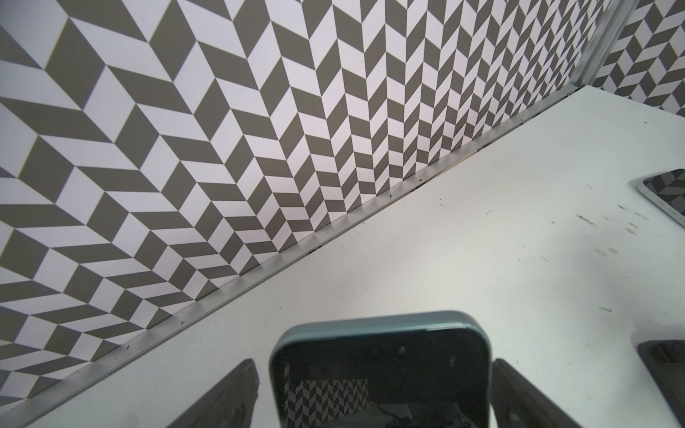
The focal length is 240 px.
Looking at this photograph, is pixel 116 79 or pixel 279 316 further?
pixel 279 316

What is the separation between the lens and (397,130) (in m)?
0.296

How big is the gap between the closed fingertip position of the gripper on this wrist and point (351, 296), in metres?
0.155

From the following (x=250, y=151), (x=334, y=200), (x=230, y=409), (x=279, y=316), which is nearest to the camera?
(x=230, y=409)

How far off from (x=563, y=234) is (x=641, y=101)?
16.90 inches

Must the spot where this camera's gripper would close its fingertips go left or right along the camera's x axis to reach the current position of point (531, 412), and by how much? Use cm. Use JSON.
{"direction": "right", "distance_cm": 4.6}

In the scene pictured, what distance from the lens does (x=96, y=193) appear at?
0.166m

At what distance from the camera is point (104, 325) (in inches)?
8.91

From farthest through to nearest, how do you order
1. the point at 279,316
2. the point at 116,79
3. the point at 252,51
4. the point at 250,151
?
the point at 279,316 > the point at 250,151 > the point at 252,51 > the point at 116,79

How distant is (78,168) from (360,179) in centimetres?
24.0

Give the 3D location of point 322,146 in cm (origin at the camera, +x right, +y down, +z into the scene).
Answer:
(-4.0, -7.8, 24.8)

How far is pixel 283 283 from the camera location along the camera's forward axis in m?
0.265

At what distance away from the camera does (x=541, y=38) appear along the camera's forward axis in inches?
14.04

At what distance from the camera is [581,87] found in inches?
19.69

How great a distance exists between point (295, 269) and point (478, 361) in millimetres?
221

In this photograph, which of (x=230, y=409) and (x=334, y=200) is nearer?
(x=230, y=409)

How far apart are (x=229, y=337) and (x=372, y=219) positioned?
0.640 ft

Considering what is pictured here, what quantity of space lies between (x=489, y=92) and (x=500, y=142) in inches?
2.87

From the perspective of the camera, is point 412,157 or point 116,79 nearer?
point 116,79

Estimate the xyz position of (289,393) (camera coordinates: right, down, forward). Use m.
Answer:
(-0.026, 0.055, 0.085)

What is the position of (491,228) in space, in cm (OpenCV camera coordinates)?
(15.4, 0.1, 28.6)

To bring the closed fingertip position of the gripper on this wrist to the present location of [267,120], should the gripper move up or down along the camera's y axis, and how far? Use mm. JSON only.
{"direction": "up", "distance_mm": 135}

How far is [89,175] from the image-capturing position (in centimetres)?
15.9

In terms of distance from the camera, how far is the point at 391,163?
1.070 feet

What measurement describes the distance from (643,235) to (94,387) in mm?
582

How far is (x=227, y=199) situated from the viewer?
0.223 meters

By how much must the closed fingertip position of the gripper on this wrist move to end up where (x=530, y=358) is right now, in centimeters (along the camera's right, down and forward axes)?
(14.4, 5.5, 11.1)
